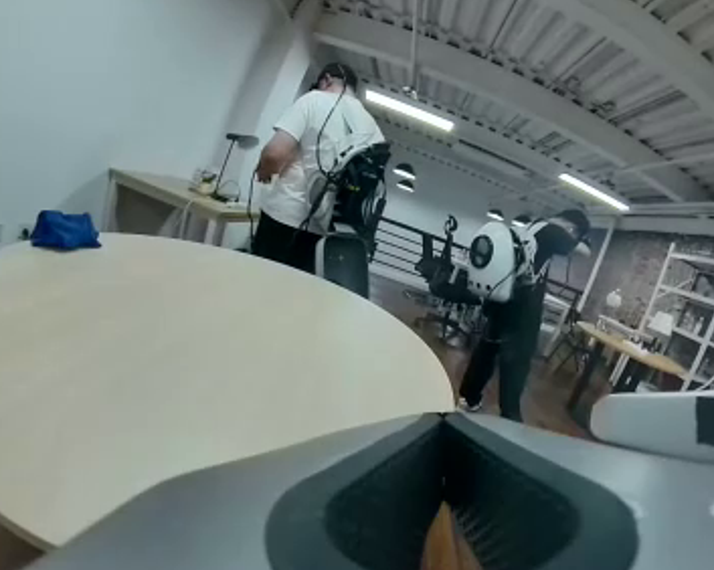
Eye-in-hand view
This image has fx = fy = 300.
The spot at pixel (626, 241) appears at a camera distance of 315 cm.
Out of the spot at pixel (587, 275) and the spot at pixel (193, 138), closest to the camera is the spot at pixel (193, 138).
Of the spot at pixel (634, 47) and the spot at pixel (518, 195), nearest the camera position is the spot at pixel (634, 47).
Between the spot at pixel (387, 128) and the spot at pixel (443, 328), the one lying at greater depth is the spot at pixel (387, 128).
